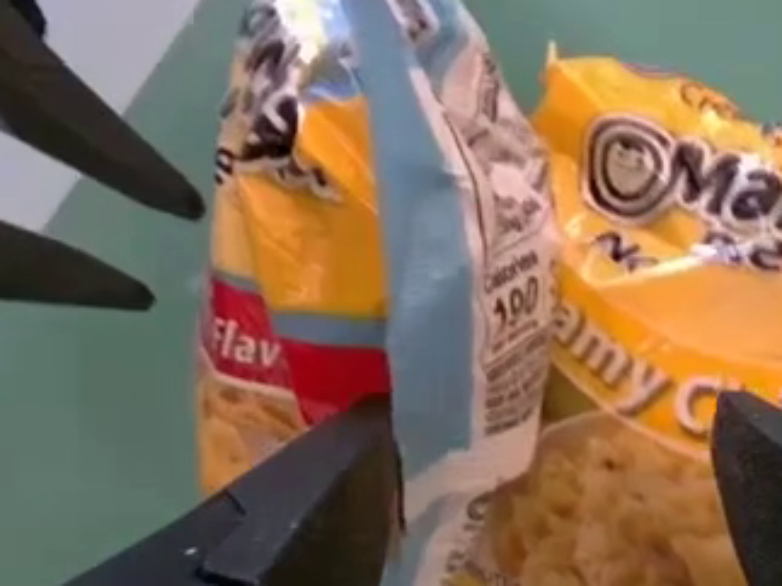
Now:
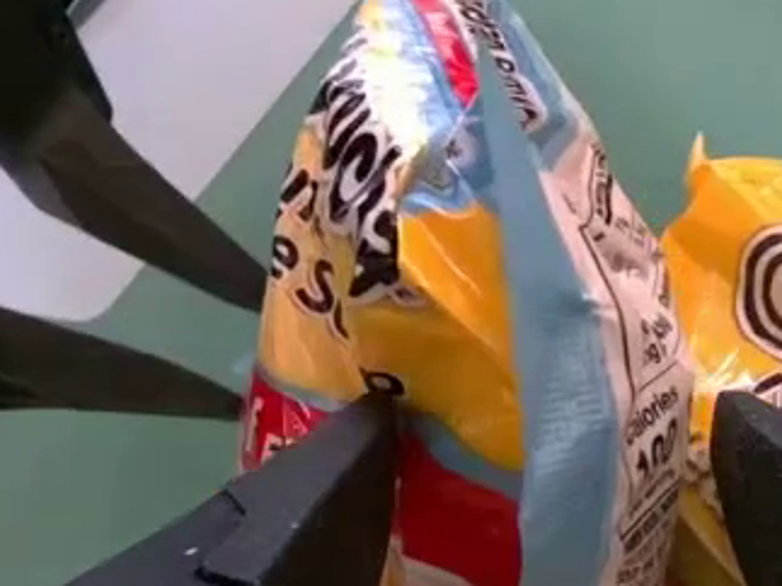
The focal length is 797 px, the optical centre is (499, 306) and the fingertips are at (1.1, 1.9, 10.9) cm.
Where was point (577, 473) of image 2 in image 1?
[439, 314]
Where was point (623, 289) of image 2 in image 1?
[491, 171]
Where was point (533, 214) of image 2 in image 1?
[405, 101]
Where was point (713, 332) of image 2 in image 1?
[564, 204]
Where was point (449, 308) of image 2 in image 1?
[341, 181]
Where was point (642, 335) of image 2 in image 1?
[497, 204]
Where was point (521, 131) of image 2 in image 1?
[406, 37]
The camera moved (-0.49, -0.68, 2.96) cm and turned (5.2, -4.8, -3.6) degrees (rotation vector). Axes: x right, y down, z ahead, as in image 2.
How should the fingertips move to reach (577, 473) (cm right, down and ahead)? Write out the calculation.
Match in image 1: (439, 314)
Lens distortion: small
With the camera's turn undone = (439, 314) rotated by (-5.2, 4.8, 3.6) degrees = (503, 385)
Shift in y = 385 - 473 = -88 px
Pixels from centre = 385 - 306 = 79 px
Depth = (focal length * move down - pixels from centre * move ahead) / shift = (797 * (-0.68) - 79 * 2.96) / (-88) = (-541.96 - 233.84) / (-88) = -775.8 / (-88) = 8.8 cm
Right of the camera = (x - centre x) * depth / focal length = (577 - 499) * 8.8 / 797 = 0.9 cm
Down from the camera = (y - centre y) * depth / focal length = (473 - 306) * 8.8 / 797 = 1.8 cm
Offset = (right, down, depth) - fingertips = (0.9, 1.8, 8.8) - (1.1, 1.9, 10.9) = (-0.2, -0.1, -2.1) cm
Between the fingers? yes
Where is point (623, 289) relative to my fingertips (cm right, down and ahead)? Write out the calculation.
Match in image 1: (491, 171)
Lens distortion: small
With the camera's turn undone = (491, 171) rotated by (-5.2, 4.8, 3.6) degrees = (564, 246)
Shift in x = 564 - 623 = -59 px
Pixels from centre = 564 - 499 = 65 px
Depth = (focal length * move right - pixels from centre * move ahead) / shift = (797 * (-0.49) - 65 * 2.96) / (-59) = (-390.53 - 192.4) / (-59) = -582.93 / (-59) = 9.9 cm
Right of the camera = (x - centre x) * depth / focal length = (623 - 499) * 9.9 / 797 = 1.5 cm
Down from the camera = (y - centre y) * depth / focal length = (289 - 306) * 9.9 / 797 = -0.2 cm
Offset = (right, down, depth) - fingertips = (1.5, -0.2, 9.9) - (1.1, 1.9, 10.9) = (0.4, -2.1, -1.0) cm
Between the fingers? no
